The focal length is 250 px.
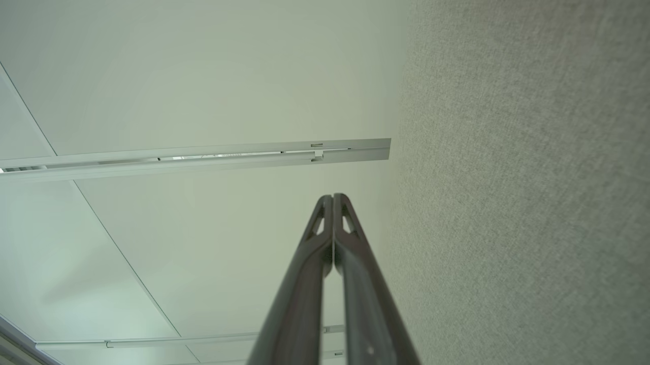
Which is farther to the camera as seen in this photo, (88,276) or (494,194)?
(88,276)

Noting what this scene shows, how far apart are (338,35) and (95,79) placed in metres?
0.632

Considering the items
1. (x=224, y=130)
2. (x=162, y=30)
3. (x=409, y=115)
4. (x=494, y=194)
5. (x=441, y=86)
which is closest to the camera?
(x=494, y=194)

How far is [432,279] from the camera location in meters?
0.263

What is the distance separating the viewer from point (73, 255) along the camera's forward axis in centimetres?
85.9

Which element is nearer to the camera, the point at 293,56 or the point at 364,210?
the point at 293,56

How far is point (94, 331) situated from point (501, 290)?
1633mm

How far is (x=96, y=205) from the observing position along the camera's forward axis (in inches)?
30.77

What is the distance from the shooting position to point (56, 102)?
2.073 ft

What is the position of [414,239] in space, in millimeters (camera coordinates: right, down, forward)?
(109, 69, 306)

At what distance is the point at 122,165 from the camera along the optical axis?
2.340 ft

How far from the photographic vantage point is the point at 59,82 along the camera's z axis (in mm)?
617

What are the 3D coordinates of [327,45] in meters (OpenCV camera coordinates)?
(0.007, -0.333, 0.600)

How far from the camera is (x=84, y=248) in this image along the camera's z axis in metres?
0.847

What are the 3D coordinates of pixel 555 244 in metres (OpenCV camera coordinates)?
(0.122, 0.032, 0.129)

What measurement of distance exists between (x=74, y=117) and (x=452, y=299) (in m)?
0.965

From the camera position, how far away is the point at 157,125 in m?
0.697

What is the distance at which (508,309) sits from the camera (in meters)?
0.163

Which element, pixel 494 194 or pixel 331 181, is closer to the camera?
pixel 494 194

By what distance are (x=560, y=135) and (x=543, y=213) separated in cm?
4.3

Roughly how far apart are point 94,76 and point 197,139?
289 mm

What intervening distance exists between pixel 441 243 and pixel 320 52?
21.33 inches

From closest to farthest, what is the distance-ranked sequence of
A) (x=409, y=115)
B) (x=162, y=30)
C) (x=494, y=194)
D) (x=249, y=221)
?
(x=494, y=194), (x=409, y=115), (x=162, y=30), (x=249, y=221)
